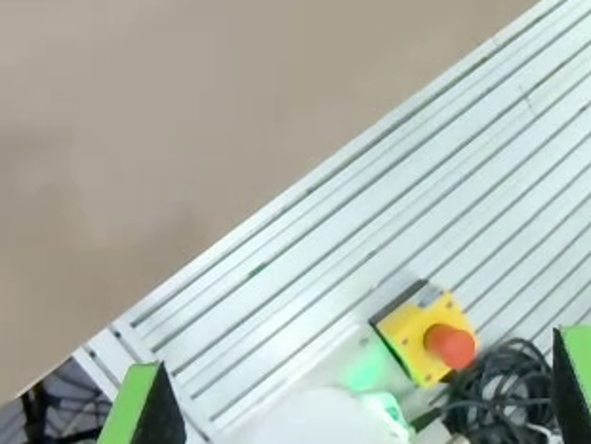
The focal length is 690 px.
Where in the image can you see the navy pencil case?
No navy pencil case in view, so I can't say.
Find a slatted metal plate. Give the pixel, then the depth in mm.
(559, 176), 749 mm
